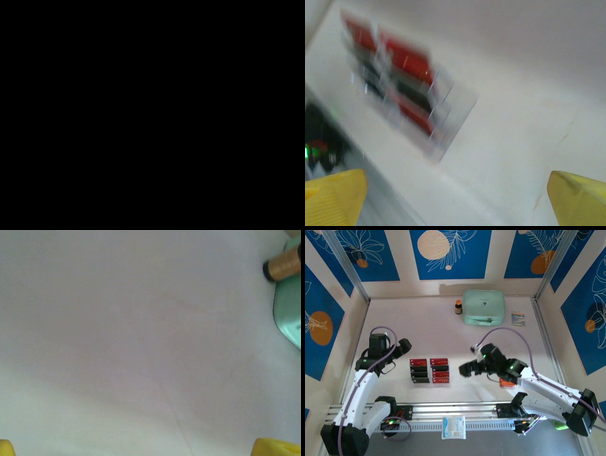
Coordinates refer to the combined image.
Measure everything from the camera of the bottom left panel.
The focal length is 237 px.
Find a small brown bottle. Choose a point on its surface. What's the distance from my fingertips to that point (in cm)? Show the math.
Where the fingertips would meet: pixel (132, 451), depth: about 9.4 cm
Small brown bottle: pixel (290, 262), depth: about 39.3 cm
Ahead = object depth - fingertip depth = 39.3 - 9.4 = 29.9 cm
Right of the fingertips: about 27.1 cm
Down from the fingertips: about -20.3 cm
Distance = sqrt(ahead^2 + right^2 + down^2) = sqrt(29.9^2 + 27.1^2 + (-20.3)^2) = 45.2 cm
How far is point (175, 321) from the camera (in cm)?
31.6
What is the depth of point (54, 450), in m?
0.23
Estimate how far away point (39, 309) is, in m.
0.23
